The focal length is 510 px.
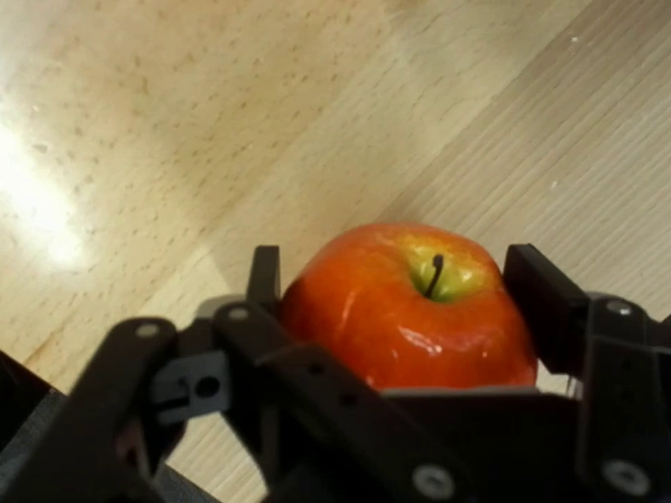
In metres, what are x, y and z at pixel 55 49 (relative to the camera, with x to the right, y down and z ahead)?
(-0.095, -0.068, 0.169)

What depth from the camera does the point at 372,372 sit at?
0.415 ft

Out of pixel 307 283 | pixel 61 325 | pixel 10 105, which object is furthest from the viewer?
pixel 61 325

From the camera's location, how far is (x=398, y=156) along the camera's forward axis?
7.56 inches

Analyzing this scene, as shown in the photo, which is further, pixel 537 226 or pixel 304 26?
pixel 537 226

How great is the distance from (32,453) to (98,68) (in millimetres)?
139

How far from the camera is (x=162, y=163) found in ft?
0.603

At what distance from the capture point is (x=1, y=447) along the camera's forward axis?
62.9 centimetres

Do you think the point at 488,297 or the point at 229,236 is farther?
the point at 229,236

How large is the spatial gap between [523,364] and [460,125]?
3.69 inches

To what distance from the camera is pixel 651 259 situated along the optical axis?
21.6cm

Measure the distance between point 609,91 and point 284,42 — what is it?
12.0cm

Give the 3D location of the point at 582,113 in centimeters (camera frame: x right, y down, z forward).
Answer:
(9.1, -5.1, 19.5)

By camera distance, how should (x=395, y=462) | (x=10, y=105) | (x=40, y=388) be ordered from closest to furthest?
1. (x=395, y=462)
2. (x=10, y=105)
3. (x=40, y=388)

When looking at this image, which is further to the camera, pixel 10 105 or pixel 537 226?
pixel 537 226

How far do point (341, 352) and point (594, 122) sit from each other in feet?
0.450

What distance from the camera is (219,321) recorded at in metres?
0.113

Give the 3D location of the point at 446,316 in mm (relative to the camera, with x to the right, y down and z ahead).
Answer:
(29, 17, 135)

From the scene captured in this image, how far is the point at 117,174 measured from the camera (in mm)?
183

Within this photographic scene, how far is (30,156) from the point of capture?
0.585ft

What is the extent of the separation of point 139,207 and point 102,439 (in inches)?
4.87

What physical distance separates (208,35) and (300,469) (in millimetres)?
148

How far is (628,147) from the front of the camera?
0.200 m
